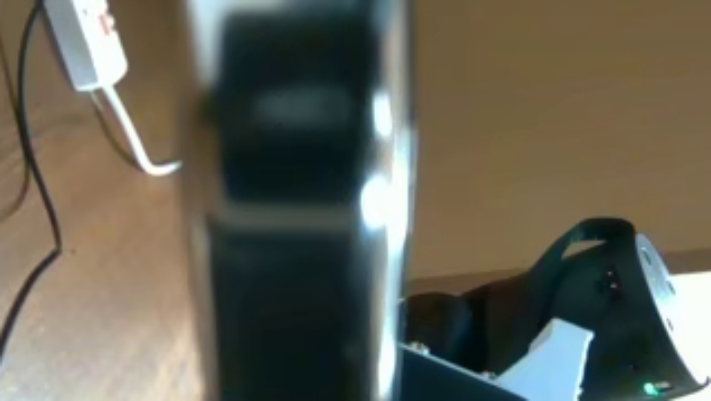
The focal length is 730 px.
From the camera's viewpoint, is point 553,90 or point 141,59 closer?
point 141,59

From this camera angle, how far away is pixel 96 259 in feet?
1.851

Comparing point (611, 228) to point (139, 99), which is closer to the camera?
point (611, 228)

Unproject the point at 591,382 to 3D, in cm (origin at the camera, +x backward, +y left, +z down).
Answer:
(-26.0, -8.3, 6.4)

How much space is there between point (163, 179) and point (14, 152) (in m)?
0.222

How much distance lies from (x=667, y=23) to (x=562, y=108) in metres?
0.153

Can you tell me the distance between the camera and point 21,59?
20.00 inches

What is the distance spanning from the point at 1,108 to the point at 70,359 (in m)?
0.182

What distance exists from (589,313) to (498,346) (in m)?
0.042

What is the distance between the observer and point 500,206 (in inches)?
37.81

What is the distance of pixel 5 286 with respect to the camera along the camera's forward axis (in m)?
0.455

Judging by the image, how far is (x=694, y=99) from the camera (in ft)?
2.900

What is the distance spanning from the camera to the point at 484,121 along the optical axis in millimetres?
928

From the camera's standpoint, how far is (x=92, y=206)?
1.869 feet

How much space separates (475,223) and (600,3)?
1.037ft

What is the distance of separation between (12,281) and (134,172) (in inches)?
7.88

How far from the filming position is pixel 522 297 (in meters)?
0.291

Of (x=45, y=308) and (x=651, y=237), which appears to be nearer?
(x=45, y=308)

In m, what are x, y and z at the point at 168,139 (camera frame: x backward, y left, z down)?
(-0.721, 0.189, -0.062)

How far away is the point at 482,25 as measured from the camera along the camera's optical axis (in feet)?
2.920

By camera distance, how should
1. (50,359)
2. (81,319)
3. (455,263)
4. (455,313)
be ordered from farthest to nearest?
1. (455,263)
2. (81,319)
3. (50,359)
4. (455,313)

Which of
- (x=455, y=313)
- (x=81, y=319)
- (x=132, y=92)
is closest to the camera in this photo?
(x=455, y=313)

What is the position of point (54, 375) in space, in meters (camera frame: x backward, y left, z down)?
(-0.488, 0.205, 0.119)
